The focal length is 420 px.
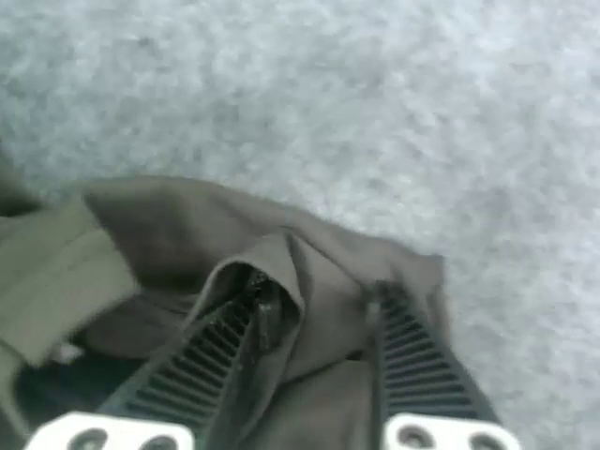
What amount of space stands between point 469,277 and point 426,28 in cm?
8.3

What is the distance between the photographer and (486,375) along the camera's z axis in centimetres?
14.5

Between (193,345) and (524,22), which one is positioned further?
(524,22)

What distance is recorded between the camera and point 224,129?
0.430ft

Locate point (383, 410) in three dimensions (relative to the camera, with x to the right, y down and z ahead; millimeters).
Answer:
(16, 35, 80)

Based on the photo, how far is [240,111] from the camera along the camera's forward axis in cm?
13.2

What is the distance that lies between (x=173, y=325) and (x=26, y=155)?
0.07m

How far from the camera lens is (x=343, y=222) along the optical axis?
0.447 ft

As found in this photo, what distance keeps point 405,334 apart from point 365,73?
8.2 centimetres

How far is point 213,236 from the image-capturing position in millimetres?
122

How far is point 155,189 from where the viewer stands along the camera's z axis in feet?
0.38

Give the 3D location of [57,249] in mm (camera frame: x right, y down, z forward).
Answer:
(-50, 6, 89)

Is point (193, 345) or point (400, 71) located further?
point (400, 71)

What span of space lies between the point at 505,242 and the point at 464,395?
75 millimetres

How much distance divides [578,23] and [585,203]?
0.06 metres

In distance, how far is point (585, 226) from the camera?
14.7 cm

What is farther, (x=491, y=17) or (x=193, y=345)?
(x=491, y=17)

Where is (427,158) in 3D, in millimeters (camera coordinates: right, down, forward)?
(43, -21, 140)

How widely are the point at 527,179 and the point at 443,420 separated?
100 millimetres

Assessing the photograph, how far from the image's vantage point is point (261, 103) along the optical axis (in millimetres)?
132

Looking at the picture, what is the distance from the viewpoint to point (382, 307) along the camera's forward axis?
0.371 ft
